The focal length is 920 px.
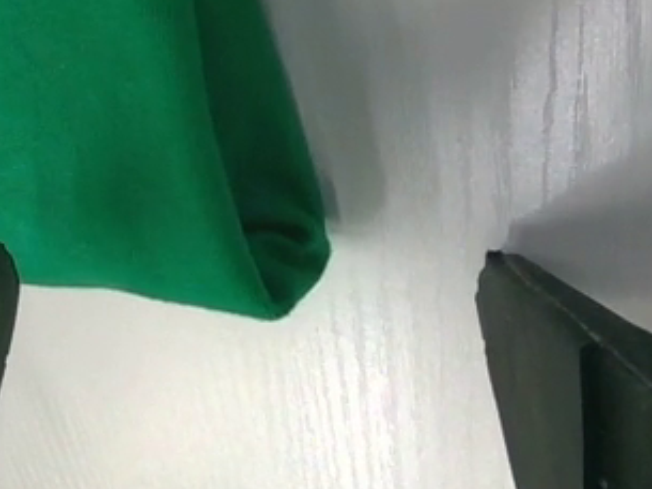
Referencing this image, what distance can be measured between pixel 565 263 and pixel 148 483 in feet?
0.51

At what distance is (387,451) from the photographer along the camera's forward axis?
0.637 ft

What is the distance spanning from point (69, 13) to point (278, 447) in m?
0.11

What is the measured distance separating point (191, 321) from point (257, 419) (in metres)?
0.03

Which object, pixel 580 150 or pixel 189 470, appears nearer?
pixel 580 150

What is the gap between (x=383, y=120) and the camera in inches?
5.90

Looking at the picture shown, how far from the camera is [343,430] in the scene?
19.9cm

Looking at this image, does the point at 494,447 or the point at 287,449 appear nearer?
the point at 494,447

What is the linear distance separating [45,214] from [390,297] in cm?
6.8

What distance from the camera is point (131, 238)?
0.545ft

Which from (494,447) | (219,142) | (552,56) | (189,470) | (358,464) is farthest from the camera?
(189,470)

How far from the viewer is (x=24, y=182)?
6.85 inches

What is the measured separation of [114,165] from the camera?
0.519 feet

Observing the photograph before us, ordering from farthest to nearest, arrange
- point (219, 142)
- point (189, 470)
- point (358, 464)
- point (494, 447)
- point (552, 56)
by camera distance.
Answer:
1. point (189, 470)
2. point (358, 464)
3. point (494, 447)
4. point (219, 142)
5. point (552, 56)

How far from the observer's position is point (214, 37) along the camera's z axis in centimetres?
14.9

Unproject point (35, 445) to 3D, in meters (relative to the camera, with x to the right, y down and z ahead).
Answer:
(-0.090, 0.062, 0.286)

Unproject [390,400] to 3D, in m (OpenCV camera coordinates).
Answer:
(0.012, 0.030, 0.186)

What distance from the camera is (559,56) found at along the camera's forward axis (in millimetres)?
128

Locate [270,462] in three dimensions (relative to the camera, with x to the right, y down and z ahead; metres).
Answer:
(-0.013, 0.051, 0.220)

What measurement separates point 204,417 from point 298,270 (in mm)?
73

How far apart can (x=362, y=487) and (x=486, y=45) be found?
0.364ft

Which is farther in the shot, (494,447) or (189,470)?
(189,470)

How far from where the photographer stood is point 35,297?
0.787ft
